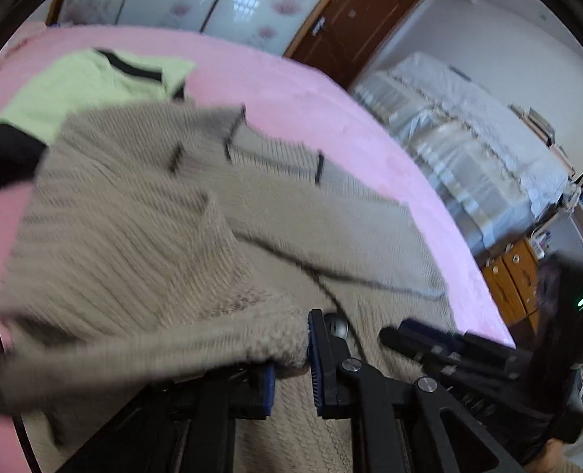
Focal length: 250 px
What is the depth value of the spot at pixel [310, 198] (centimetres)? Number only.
28.9
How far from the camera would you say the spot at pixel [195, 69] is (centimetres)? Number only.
45.8
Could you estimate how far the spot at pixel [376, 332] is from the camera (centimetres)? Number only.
21.2
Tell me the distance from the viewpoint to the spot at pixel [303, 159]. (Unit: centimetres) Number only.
31.6
